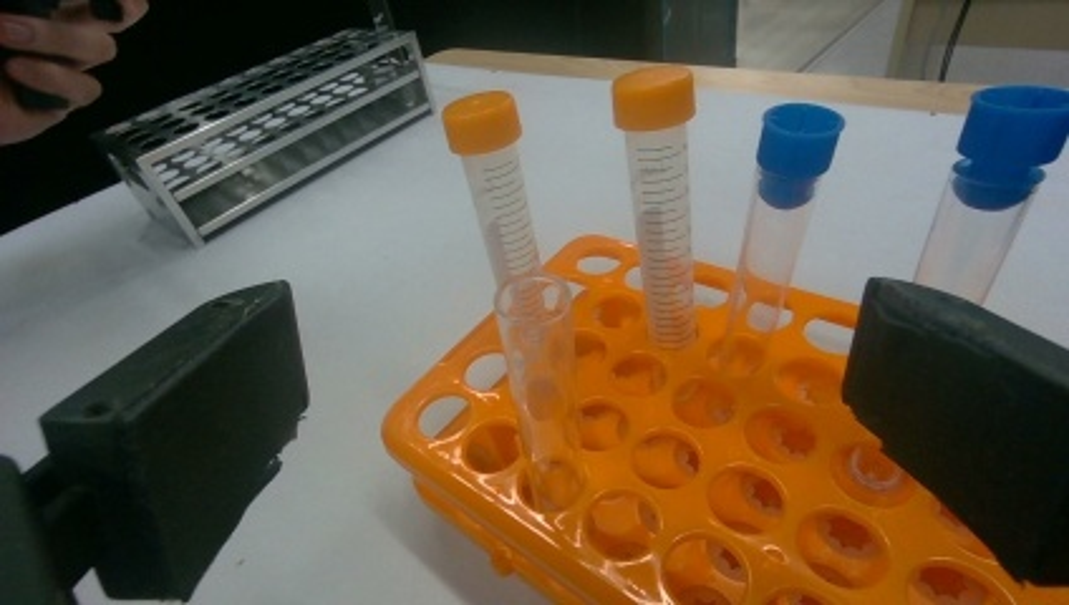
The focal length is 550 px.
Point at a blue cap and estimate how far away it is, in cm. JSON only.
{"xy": [803, 127], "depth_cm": 12.2}
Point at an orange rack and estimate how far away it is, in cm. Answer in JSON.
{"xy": [747, 505], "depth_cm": 14.0}
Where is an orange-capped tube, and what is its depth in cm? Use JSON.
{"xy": [654, 89], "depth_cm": 13.5}
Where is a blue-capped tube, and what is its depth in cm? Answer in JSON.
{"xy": [1014, 129], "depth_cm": 9.8}
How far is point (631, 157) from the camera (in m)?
0.151
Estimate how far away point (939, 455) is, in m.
0.071
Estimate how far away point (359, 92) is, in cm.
46.3
